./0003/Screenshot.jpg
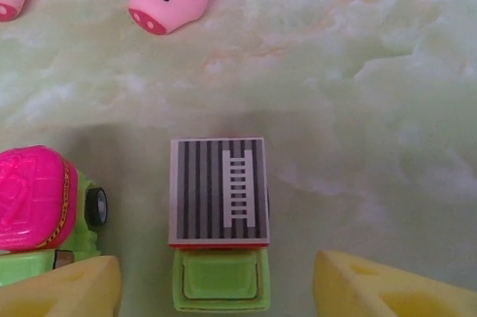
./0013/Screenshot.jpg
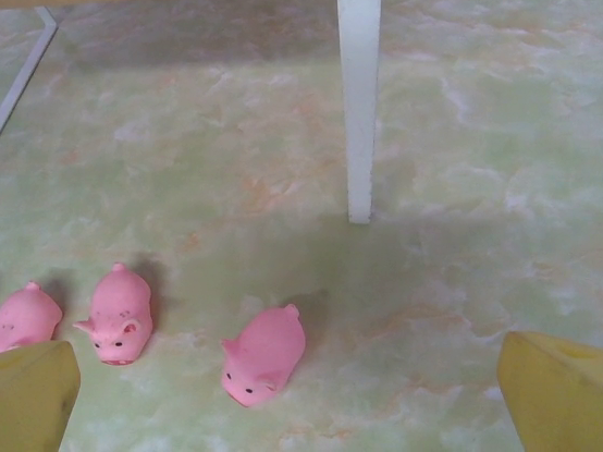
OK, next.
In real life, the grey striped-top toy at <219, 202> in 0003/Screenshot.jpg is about 0.050 m long.
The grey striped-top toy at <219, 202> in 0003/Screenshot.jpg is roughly 0.025 m across.
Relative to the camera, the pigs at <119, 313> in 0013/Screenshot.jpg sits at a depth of 0.212 m.
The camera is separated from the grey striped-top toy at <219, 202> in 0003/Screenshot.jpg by 0.099 m.
